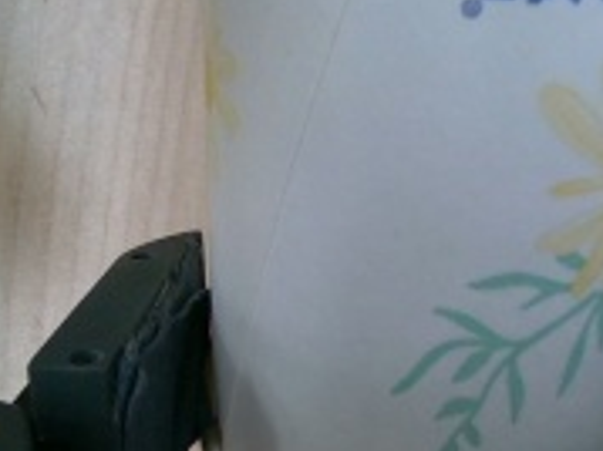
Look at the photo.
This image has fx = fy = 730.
the point at (173, 112)–the paper cup located at (432, 240) distance = 118 mm
which nearer the point at (173, 85) vs the paper cup located at (432, 240) = The paper cup located at (432, 240)
farther from camera (the point at (480, 388) vs the point at (58, 270)) = The point at (58, 270)
farther from viewpoint the point at (368, 277) vs the point at (173, 112) = The point at (173, 112)
camera depth of the point at (537, 31) = 50 mm
sensor-to-point at (8, 233) distance = 157 mm
